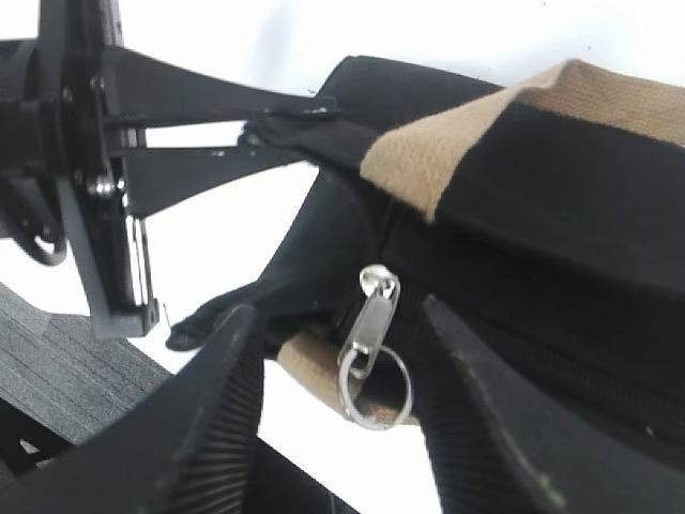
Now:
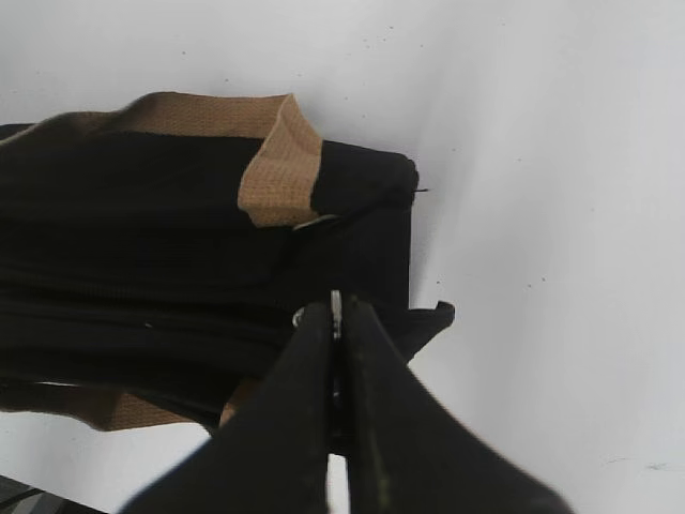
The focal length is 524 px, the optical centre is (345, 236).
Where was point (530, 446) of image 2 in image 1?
out of view
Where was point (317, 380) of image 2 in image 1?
on the gripper
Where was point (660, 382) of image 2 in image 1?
out of view
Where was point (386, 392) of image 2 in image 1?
on the gripper
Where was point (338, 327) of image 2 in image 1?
on the gripper
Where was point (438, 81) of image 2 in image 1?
out of view
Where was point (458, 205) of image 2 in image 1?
out of view
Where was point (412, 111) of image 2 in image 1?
out of view
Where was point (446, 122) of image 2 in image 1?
out of view
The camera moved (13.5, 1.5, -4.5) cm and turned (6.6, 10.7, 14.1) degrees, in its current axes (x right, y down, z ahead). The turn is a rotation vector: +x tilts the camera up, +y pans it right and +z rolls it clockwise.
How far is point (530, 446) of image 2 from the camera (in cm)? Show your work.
Match in image 1: out of view, so can't triangulate
Depth ≈ 37.5 cm
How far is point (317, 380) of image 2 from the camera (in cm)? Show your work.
Match in image 1: it moves with the camera, so can't triangulate
Depth ≈ 8.5 cm
